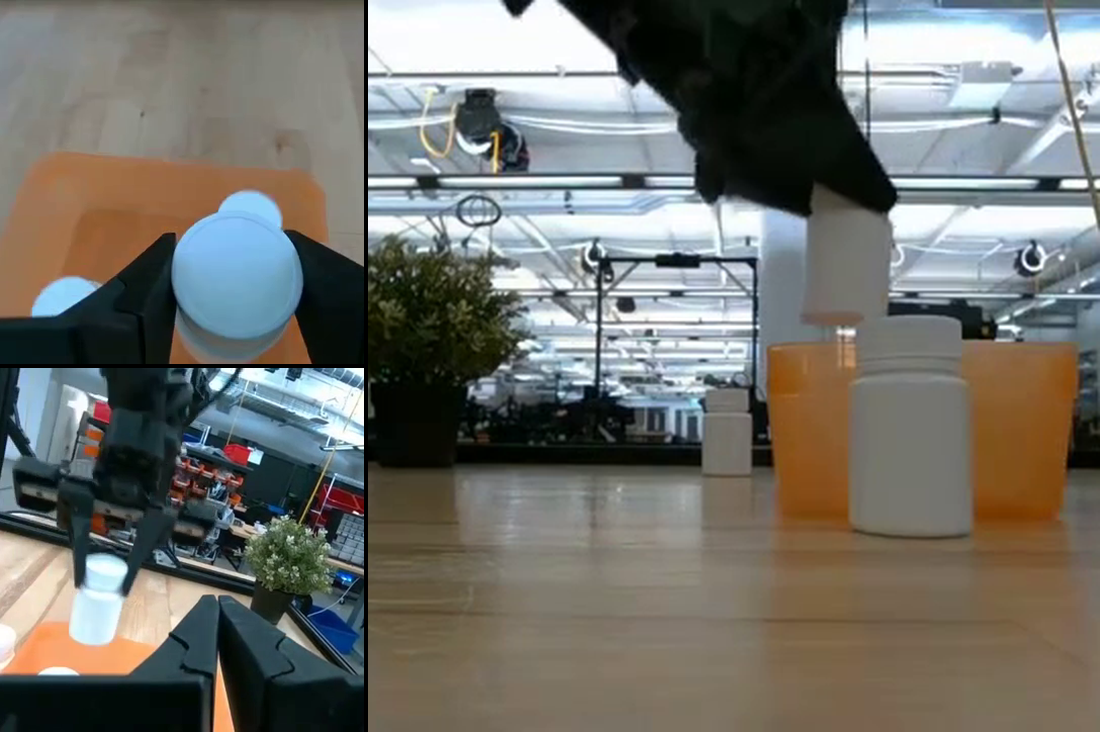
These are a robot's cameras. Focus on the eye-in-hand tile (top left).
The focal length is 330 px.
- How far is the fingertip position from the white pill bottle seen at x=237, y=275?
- Around 2.4 cm.
